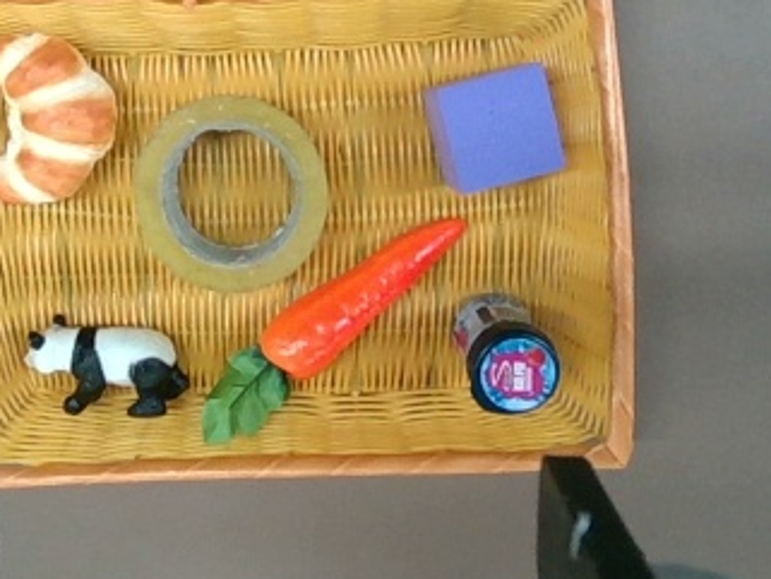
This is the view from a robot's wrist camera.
Tell me whether the hand should shift up or down, as the wrist camera sees it, to point at the croissant at [63, 111].
A: up B: down
A: up
Vertically, in the tool's frame, how far is it from the tool tip's line to the basket at [347, 51]?
A: 0.09 m up B: 0.09 m down
A: 0.09 m up
Robot, how far forward along the approach axis is the basket at [347, 51] from your fingertips?
A: 0.42 m B: 1.18 m C: 1.98 m D: 0.70 m
A: 0.42 m
Which side of the fingers is the croissant at [63, 111] on, and how far over?
A: 0.14 m left B: 0.14 m right
A: 0.14 m left
Determine whether the gripper is lined up with the tape at [224, 267] to a tolerance of 0.03 m.
A: Yes B: No
B: No
Where is the basket at [347, 51] left-right relative to the gripper fingers, and how far?
A: 0.02 m left B: 0.02 m right
B: 0.02 m right
Forward distance along the tool axis, fingertips to the croissant at [63, 111]?
A: 0.37 m B: 0.25 m
A: 0.37 m
At what distance from the camera does the tape at [224, 267] appear?
A: 0.53 m B: 1.69 m C: 3.02 m D: 0.95 m
A: 0.53 m
